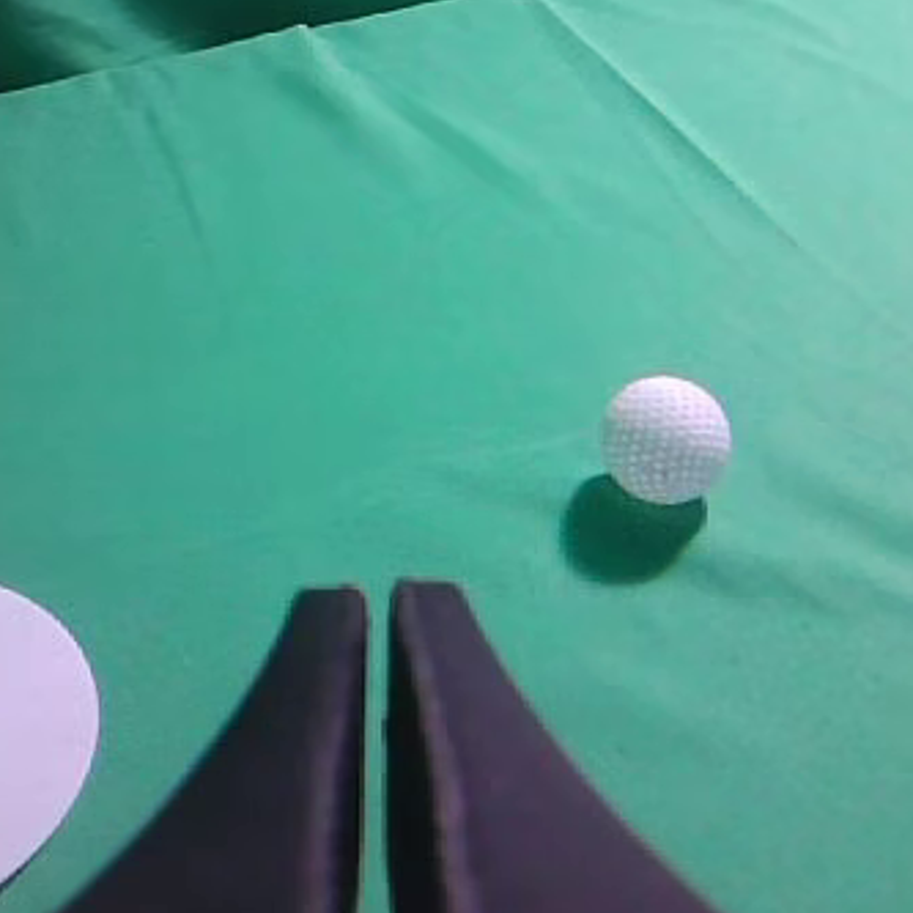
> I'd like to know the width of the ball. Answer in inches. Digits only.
1.5
